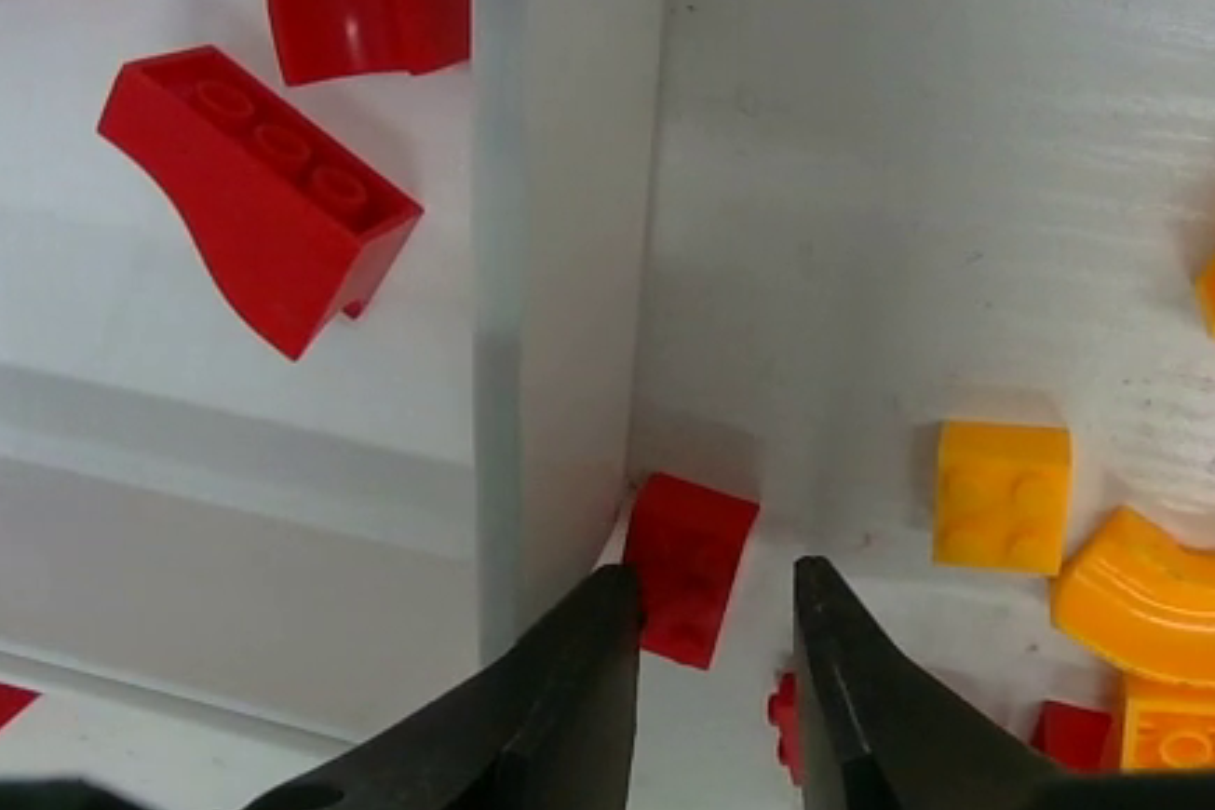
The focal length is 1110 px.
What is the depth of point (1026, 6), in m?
0.12
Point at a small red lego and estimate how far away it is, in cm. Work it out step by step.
Pixel: (688, 529)
Endpoints: (652, 651), (703, 486)
Size in the image = √((703 - 652)² + (651 - 486)²) = 173 px
Real size ≈ 2.4 cm
Depth = focal length · real size / size in the image = 1110 · 2.4 / 173 = 15.4 cm
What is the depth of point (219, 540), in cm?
15.5
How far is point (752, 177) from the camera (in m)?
0.13
